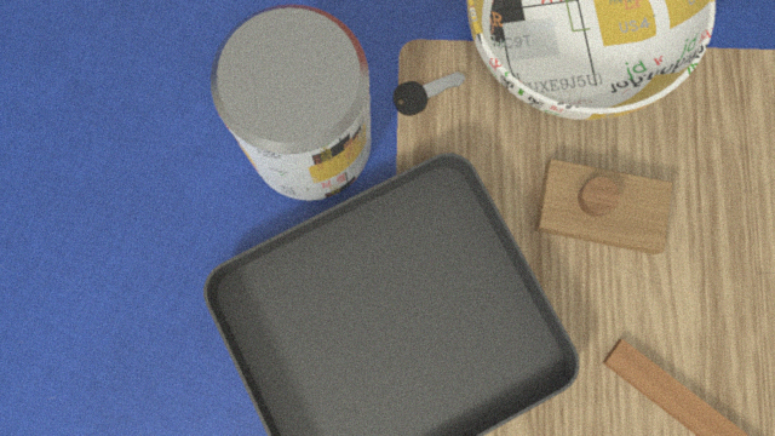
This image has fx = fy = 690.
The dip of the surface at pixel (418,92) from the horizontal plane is 1 degree.
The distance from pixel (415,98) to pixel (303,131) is 13.2 cm.
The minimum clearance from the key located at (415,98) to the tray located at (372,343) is 3.5 cm.
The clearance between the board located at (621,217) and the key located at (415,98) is 7.2 cm.
